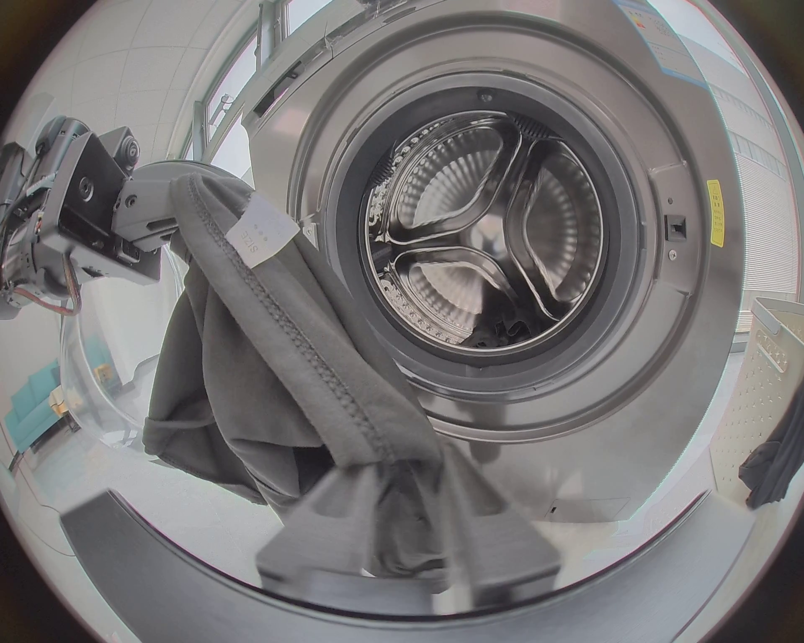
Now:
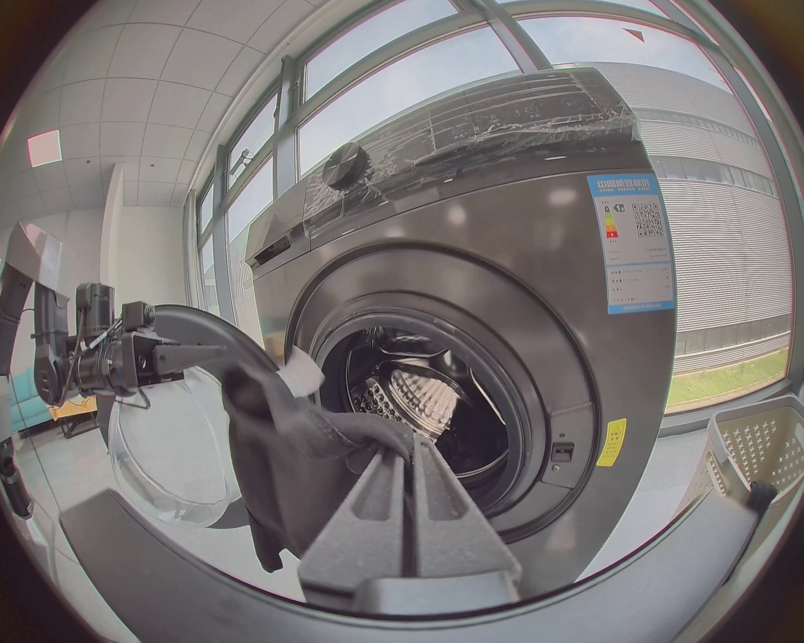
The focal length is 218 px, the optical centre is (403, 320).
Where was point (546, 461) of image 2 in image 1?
[660, 245]
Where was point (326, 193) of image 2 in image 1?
[354, 11]
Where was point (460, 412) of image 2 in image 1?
[495, 299]
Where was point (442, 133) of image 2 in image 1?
out of view
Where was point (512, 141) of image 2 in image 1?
out of view
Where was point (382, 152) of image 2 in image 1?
out of view
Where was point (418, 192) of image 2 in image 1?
out of view
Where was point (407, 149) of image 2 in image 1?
out of view
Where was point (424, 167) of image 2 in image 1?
out of view
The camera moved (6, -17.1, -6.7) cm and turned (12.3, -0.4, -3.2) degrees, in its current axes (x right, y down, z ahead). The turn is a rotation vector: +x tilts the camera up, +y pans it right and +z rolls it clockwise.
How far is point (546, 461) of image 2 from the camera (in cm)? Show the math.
Same point in image 1: (660, 245)
Lens distortion: too large to triangulate
Depth by eye ≈ 17.4 cm
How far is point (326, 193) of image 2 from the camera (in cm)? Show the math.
Same point in image 1: (354, 11)
Lens distortion: too large to triangulate
Depth by eye ≈ 23.7 cm
